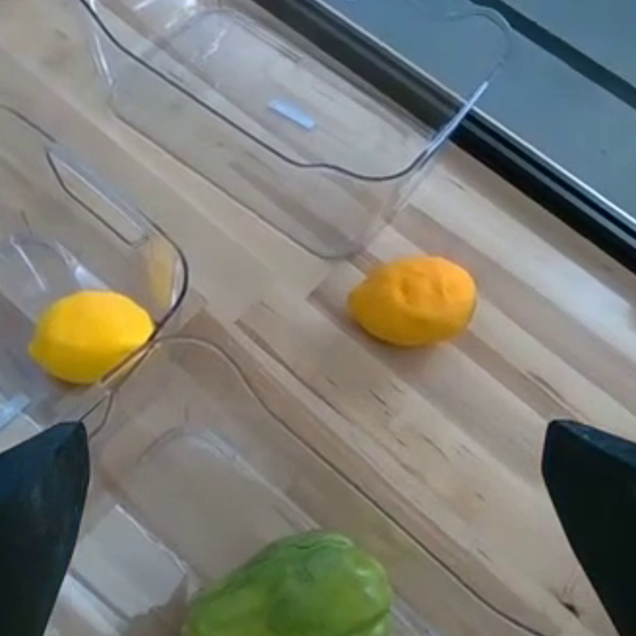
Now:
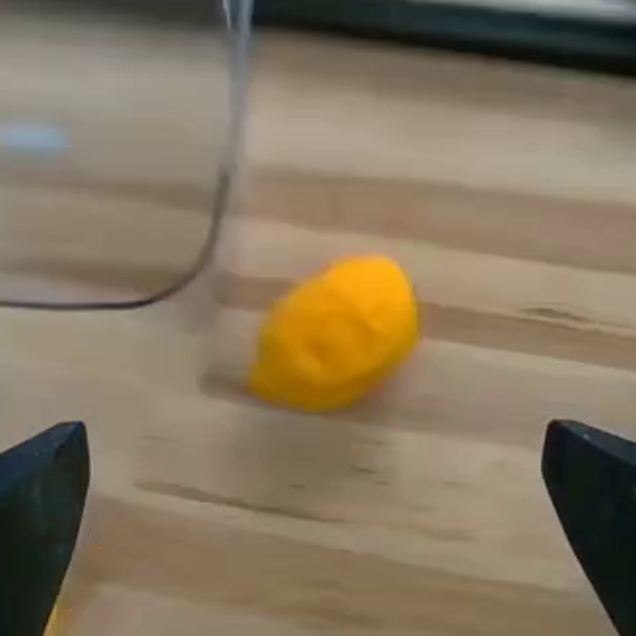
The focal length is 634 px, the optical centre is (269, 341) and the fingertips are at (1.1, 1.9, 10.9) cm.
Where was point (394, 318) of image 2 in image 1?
[459, 300]
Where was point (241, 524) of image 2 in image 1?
[282, 381]
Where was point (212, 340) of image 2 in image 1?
[333, 270]
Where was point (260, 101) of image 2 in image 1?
[432, 171]
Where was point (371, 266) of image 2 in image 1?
[457, 270]
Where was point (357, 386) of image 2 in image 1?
[414, 326]
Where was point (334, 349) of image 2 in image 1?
[417, 293]
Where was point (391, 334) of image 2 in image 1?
[452, 306]
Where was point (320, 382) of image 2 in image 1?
[395, 308]
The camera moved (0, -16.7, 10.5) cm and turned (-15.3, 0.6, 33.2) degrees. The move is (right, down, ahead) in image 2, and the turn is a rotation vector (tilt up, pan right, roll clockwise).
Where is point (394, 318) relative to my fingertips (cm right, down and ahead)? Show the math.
In image 1: (459, 300)
Lens distortion: small
Corrected for the turn = (459, 300) rotated by (15.3, -0.6, -33.2) degrees = (359, 27)
Parallax in y = 27 - 318 = -291 px
Pixels from centre = 27 - 341 = -314 px
Depth = (focal length × move down - pixels from centre × move ahead) / parallax = (634 × (-16.7) - (-314) × 10.5) / (-291) = (-10587.8 - (-3297)) / (-291) = -7290.8 / (-291) = 25.1 cm
Right of the camera = (x - centre x) × depth / focal length = (394 - 269) × 25.1 / 634 = 4.9 cm
Down from the camera = (y - centre y) × depth / focal length = (318 - 341) × 25.1 / 634 = -0.9 cm
From the fingertips = (right, down, depth) - fingertips = (4.9, -0.9, 25.1) - (1.1, 1.9, 10.9) = (3.8, -2.8, 14.2) cm
Would the fingertips close on that exact spot? no
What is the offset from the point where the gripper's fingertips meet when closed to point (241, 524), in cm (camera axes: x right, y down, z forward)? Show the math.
In image 1: (282, 381)
Lens distortion: small
Corrected for the turn = (282, 381) rotated by (15.3, -0.6, -33.2) degrees = (247, 207)
Parallax in y = 207 - 524 = -317 px
Pixels from centre = 207 - 341 = -134 px
Depth = (focal length × move down - pixels from centre × move ahead) / parallax = (634 × (-16.7) - (-134) × 10.5) / (-317) = (-10587.8 - (-1407)) / (-317) = -9180.8 / (-317) = 29.0 cm
Right of the camera = (x - centre x) × depth / focal length = (241 - 269) × 29.0 / 634 = -1.3 cm
Down from the camera = (y - centre y) × depth / focal length = (524 - 341) × 29.0 / 634 = 8.4 cm
From the fingertips = (right, down, depth) - fingertips = (-1.3, 8.4, 29.0) - (1.1, 1.9, 10.9) = (-2.4, 6.5, 18.1) cm
Would the fingertips close on that exact spot? no
